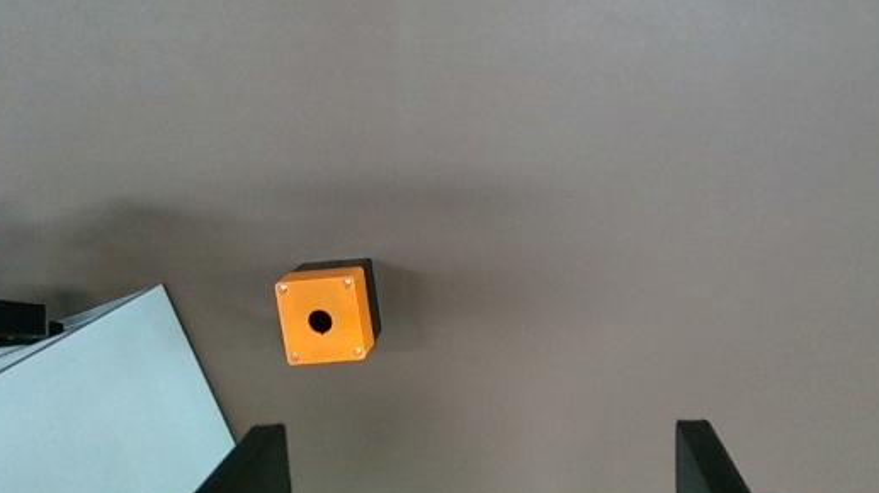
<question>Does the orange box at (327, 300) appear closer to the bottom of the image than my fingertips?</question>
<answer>No.</answer>
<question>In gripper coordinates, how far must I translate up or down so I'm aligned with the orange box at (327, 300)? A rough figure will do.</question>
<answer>Down: 3 inches.</answer>
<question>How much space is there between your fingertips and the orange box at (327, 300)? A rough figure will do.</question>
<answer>Roughly 18 inches.</answer>
